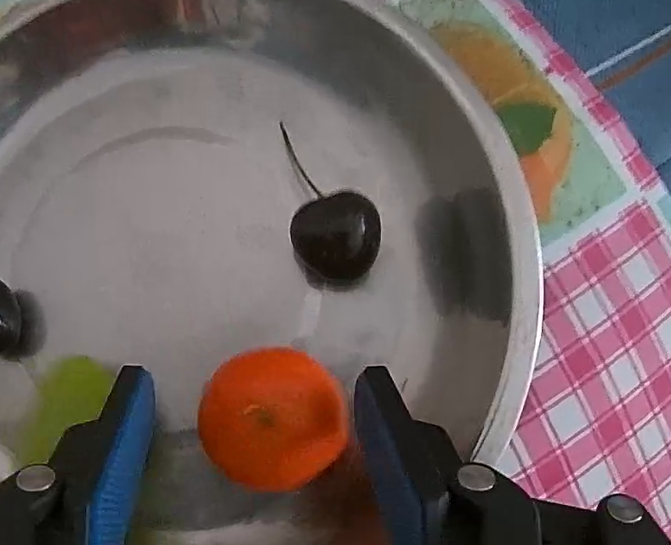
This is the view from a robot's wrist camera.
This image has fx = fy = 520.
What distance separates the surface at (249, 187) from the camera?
17.7 centimeters
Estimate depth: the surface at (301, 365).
12.8 centimeters
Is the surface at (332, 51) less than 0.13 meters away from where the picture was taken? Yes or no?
No
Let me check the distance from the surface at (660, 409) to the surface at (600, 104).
11.9 centimeters
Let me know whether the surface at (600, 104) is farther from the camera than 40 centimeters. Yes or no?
No
